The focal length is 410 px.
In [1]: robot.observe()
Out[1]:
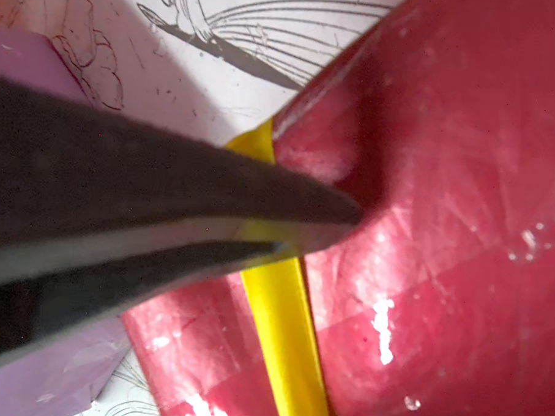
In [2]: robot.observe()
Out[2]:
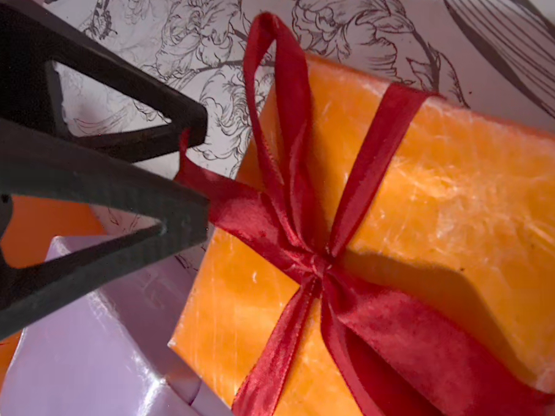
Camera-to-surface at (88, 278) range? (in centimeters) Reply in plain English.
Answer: Roughly 12.7 centimetres from the viewpoint.
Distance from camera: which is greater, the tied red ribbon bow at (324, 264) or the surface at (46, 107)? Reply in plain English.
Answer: The surface at (46, 107), by depth.
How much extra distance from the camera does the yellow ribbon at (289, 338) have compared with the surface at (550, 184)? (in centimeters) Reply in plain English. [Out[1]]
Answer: by 2.4 centimetres
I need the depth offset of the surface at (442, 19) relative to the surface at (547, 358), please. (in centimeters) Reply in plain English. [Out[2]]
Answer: Approximately 12.1 centimetres.
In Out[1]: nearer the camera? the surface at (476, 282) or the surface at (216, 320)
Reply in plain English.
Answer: That would be the surface at (476, 282).
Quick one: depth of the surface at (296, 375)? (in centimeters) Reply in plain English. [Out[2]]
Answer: Depth: 14.2 centimetres.
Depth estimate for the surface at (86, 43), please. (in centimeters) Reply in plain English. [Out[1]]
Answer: I'd estimate 23.1 centimetres.
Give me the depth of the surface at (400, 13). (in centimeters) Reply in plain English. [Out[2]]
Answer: About 23.3 centimetres.
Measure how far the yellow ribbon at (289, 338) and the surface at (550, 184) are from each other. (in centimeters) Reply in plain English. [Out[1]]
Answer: Looks like 5.5 centimetres.
